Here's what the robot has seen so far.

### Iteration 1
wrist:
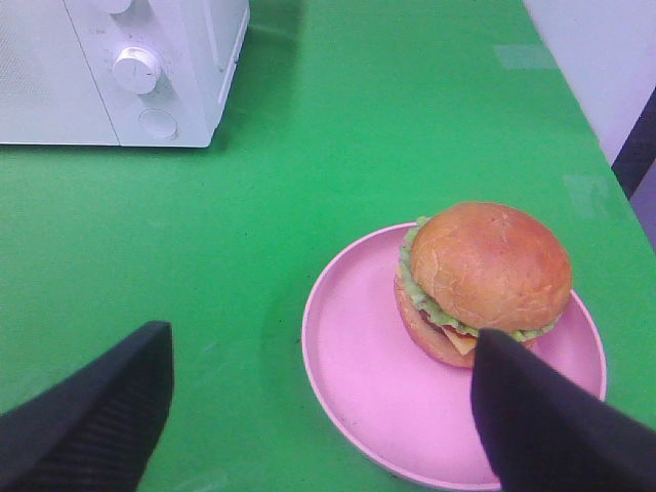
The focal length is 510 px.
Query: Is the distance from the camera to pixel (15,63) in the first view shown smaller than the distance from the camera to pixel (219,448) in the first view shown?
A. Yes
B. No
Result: B.
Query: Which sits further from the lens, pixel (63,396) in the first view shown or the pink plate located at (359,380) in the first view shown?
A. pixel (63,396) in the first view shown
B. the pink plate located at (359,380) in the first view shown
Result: B.

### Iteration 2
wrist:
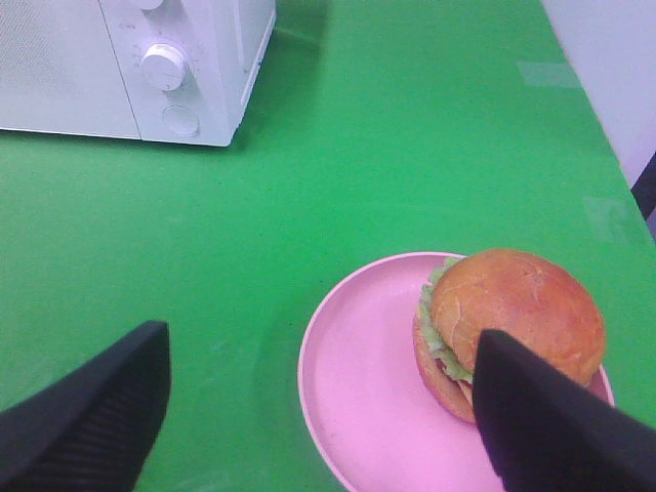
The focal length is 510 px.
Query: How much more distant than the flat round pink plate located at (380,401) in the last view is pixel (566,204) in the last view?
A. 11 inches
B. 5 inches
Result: B.
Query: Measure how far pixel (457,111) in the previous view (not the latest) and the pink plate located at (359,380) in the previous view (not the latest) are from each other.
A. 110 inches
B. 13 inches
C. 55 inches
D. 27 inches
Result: B.
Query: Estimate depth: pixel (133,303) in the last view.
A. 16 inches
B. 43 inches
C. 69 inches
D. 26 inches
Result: A.
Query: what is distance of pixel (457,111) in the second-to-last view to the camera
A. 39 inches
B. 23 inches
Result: B.
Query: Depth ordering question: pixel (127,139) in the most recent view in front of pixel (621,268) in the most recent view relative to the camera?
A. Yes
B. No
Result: B.
